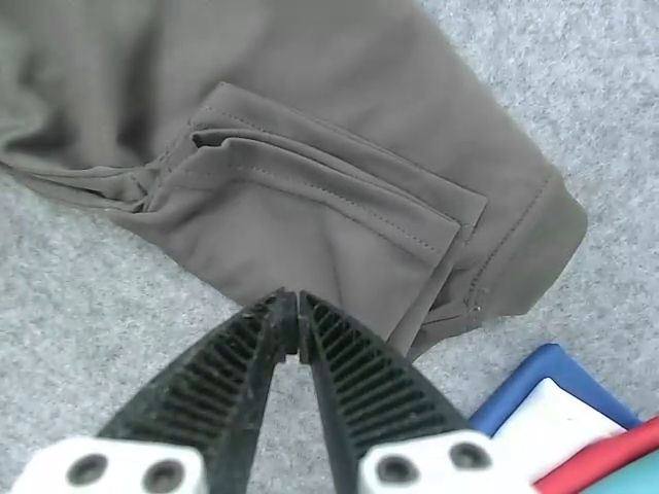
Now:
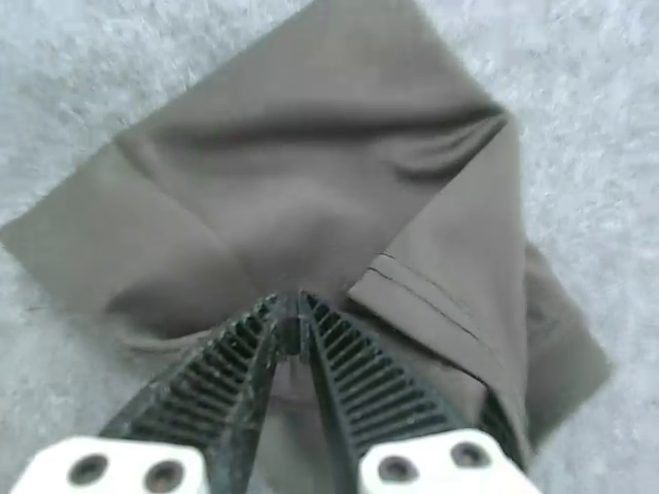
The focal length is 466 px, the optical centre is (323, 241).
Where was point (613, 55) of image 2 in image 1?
out of view
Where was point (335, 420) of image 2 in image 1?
on the gripper
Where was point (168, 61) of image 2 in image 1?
out of view
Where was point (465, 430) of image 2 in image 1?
on the gripper
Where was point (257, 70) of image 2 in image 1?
out of view
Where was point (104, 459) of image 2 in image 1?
on the gripper
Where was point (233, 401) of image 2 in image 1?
on the gripper
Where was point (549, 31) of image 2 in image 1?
out of view
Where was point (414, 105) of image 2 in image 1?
out of view
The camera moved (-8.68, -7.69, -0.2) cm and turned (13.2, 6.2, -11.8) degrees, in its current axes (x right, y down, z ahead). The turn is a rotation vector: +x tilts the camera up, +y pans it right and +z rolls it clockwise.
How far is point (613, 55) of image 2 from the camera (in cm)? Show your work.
Same point in image 1: out of view, so can't triangulate
Depth ≈ 19.1 cm
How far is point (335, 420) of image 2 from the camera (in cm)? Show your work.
Same point in image 1: it moves with the camera, so can't triangulate
Depth ≈ 9.1 cm
